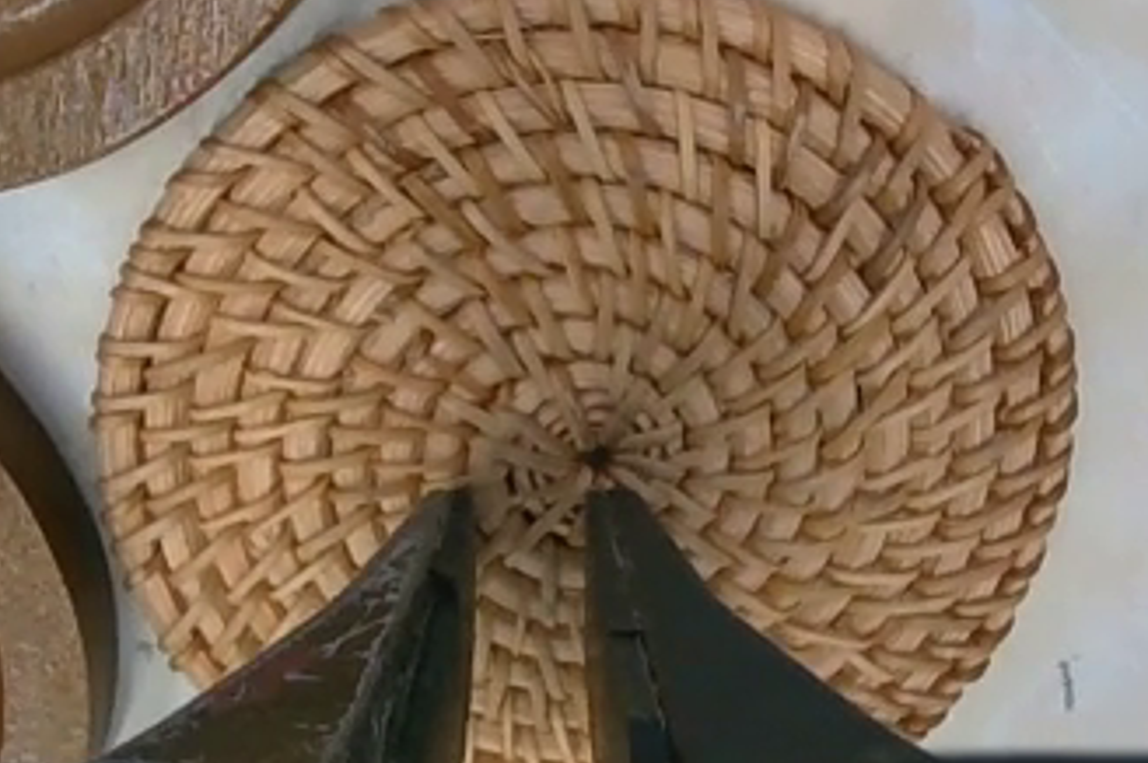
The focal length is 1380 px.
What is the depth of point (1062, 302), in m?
0.145
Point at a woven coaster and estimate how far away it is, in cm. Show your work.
Position in the image: (544, 232)
Opposite edges: (197, 154), (989, 656)
Size in the image = sqrt((989 - 197)^2 + (656 - 154)^2) = 938 px
True size: about 10.4 cm
Depth = focal length * true size / size in the image = 1380 * 10.4 / 938 = 15.3 cm
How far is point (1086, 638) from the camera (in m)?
0.164
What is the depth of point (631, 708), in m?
0.086
